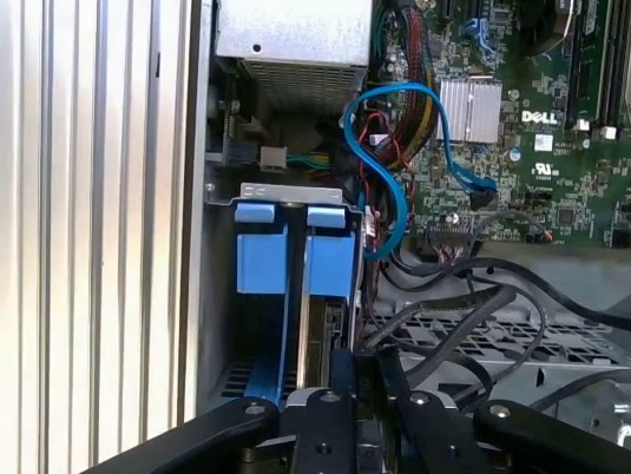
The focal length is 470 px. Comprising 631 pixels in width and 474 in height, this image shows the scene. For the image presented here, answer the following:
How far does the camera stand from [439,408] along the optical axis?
0.10 m

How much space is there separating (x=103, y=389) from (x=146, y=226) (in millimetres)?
132

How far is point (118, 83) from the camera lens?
345 mm

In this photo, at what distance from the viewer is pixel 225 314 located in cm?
27.2

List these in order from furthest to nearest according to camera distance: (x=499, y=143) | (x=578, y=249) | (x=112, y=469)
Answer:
(x=578, y=249)
(x=499, y=143)
(x=112, y=469)

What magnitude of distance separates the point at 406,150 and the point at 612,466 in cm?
22.0

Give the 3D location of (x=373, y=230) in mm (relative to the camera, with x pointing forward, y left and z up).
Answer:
(289, -36, 4)

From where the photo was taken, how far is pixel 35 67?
0.34 m

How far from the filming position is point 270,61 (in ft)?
0.61

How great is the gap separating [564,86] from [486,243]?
0.13 metres

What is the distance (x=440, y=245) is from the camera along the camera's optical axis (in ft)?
1.11

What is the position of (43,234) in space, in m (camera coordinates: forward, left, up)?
(0.354, 0.205, 0.002)

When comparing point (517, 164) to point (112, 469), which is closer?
point (112, 469)

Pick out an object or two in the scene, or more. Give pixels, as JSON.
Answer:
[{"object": "blue disk wire", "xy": [400, 205]}]

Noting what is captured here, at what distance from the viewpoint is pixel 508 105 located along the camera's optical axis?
33.1cm

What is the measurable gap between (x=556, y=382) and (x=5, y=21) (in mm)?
445

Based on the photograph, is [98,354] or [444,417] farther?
[98,354]

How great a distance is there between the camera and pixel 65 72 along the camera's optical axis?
0.34 m
